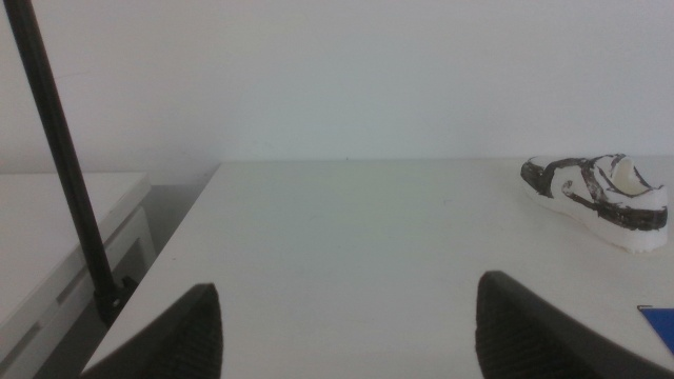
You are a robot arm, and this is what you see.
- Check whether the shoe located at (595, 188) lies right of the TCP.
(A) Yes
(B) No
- (A)
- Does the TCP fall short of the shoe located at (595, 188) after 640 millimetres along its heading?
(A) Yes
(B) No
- (B)
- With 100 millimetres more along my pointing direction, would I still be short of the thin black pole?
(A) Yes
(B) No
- (A)
